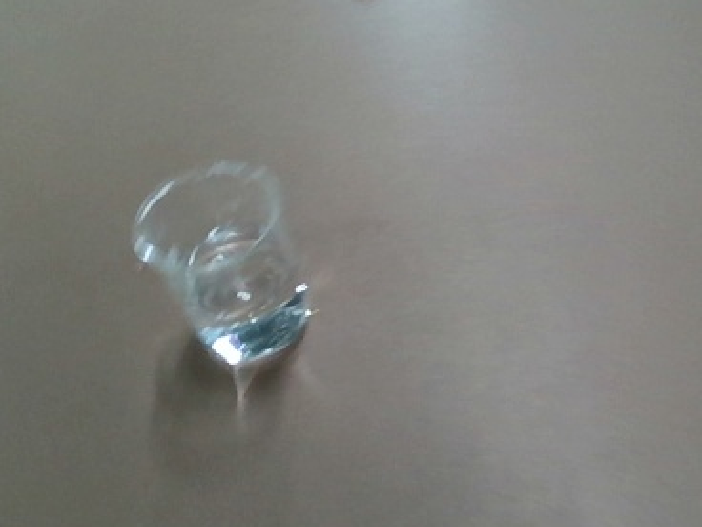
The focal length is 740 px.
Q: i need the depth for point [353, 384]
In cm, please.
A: roughly 27.1 centimetres
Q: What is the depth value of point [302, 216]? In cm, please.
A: roughly 32.9 centimetres
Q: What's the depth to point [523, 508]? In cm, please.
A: roughly 23.0 centimetres
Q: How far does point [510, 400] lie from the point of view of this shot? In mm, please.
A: roughly 256 millimetres
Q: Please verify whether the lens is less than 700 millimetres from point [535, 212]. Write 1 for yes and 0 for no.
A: 1
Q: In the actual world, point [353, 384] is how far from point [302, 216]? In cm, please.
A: roughly 8.9 centimetres
